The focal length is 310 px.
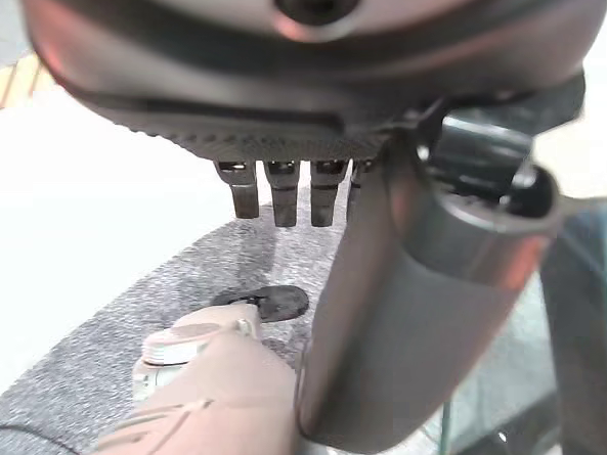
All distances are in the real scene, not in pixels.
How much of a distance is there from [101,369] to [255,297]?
287 millimetres

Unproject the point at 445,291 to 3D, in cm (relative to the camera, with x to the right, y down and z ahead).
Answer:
(2.3, 1.0, 4.9)

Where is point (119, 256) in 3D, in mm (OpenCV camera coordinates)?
(-330, 51, 561)

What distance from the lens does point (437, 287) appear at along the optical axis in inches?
1.91

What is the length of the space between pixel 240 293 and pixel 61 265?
12.12 inches

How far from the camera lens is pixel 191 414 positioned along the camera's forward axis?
16.2 centimetres

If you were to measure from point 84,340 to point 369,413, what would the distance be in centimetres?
62.3

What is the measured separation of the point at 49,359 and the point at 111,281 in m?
0.16

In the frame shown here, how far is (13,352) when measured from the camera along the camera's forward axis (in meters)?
0.52

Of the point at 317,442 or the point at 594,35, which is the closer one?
the point at 594,35

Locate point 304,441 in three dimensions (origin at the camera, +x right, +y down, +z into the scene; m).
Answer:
(0.001, 0.108, 0.155)

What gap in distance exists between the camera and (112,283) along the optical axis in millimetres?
553

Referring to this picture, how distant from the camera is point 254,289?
0.58m

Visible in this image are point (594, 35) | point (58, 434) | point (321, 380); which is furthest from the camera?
point (58, 434)

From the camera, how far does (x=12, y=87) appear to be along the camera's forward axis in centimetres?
56.9

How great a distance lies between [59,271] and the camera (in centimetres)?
54.3

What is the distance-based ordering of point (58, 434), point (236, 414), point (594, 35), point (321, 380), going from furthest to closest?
point (58, 434) > point (236, 414) > point (321, 380) > point (594, 35)

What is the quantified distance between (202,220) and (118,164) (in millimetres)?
180

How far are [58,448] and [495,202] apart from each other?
0.74 meters

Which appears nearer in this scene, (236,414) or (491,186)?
(491,186)

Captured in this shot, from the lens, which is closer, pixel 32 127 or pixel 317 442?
pixel 317 442

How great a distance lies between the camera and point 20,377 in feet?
1.68

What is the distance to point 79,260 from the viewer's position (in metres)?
0.55
